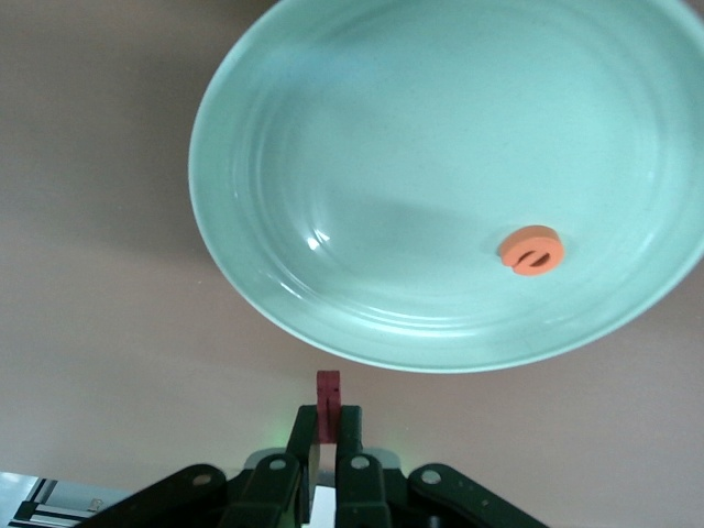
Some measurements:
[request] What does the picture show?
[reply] A black robotic gripper holds a small red piece near a pale green dish with a small orange object in it.
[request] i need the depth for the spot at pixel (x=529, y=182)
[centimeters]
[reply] 16.9 cm
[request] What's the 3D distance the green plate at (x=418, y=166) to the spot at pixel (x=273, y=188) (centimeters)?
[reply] 6.1 cm
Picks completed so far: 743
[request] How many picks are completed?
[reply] 743 picks
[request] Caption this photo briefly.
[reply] Gripper beside a dish
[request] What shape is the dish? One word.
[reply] Oval
